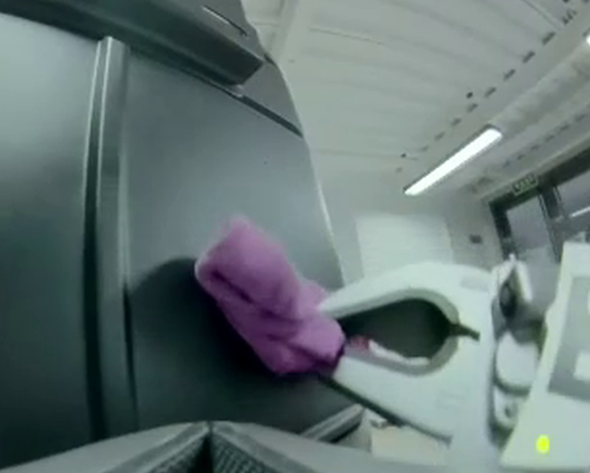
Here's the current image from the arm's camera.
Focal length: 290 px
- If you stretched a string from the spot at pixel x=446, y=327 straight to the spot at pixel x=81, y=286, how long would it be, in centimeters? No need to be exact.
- Close to 19 centimeters.
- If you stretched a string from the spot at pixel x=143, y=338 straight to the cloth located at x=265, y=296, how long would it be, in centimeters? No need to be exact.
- Close to 7 centimeters.
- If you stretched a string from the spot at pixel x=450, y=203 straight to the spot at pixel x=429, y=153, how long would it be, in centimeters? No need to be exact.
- Close to 116 centimeters.
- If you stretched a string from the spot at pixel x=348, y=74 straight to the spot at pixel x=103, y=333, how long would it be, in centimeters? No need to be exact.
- Close to 244 centimeters.
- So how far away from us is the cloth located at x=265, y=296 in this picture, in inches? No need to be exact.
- Roughly 6 inches from the viewpoint.
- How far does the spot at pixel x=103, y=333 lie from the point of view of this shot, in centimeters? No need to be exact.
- That's 11 centimeters.
